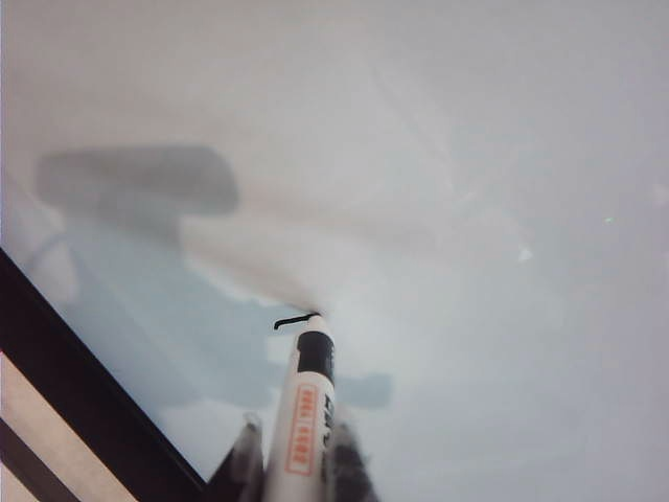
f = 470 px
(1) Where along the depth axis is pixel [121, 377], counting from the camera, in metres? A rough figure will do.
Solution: About 0.30 metres.
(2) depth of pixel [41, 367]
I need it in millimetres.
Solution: Approximately 294 millimetres.
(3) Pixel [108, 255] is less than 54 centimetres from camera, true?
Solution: yes
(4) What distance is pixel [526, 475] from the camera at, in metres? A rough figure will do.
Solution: It's 0.18 metres away.
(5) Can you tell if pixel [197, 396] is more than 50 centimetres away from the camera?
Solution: no
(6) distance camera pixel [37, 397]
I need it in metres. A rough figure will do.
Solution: Looks like 0.29 metres.
